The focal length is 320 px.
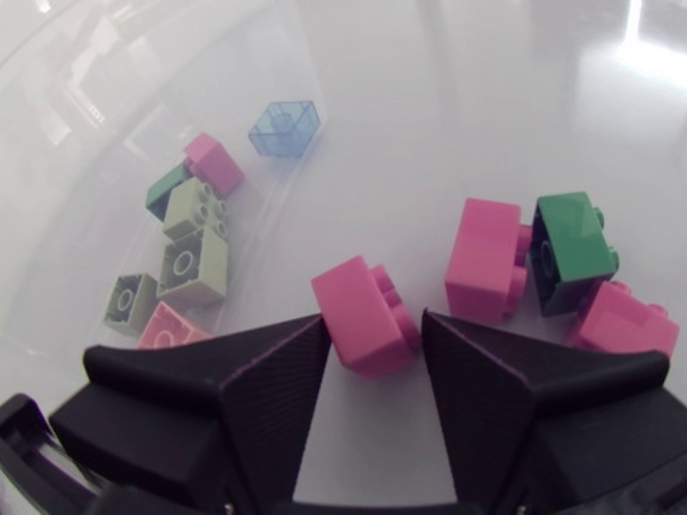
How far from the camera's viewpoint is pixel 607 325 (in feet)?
0.212

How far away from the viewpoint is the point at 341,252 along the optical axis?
0.146 metres

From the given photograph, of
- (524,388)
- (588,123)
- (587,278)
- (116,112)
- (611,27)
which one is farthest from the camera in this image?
(116,112)

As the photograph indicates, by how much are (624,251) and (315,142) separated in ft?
0.589

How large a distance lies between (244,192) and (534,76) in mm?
205

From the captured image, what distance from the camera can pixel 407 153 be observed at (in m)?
0.161

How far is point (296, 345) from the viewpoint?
0.073 meters

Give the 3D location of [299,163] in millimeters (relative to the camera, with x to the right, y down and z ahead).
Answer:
(-27, -56, 188)

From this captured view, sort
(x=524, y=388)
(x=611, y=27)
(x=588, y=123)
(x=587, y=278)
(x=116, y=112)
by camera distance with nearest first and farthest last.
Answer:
(x=524, y=388) → (x=587, y=278) → (x=588, y=123) → (x=611, y=27) → (x=116, y=112)

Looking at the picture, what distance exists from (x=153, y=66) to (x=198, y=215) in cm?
50.5

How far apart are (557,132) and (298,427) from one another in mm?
175

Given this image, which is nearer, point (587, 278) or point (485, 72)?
point (587, 278)

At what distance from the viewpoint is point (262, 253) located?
0.531 ft

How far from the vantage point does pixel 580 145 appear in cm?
12.6

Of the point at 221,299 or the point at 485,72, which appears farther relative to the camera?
the point at 485,72

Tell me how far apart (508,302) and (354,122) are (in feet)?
0.485

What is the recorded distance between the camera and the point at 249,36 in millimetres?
424

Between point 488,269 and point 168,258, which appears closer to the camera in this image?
point 488,269

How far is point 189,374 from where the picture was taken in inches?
1.63

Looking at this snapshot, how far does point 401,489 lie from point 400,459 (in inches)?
0.46

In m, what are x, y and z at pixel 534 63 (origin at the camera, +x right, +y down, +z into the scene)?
(0.132, -0.135, 0.168)

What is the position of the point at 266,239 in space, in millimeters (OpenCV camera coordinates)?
(-40, -9, 166)

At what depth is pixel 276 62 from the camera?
0.300 meters
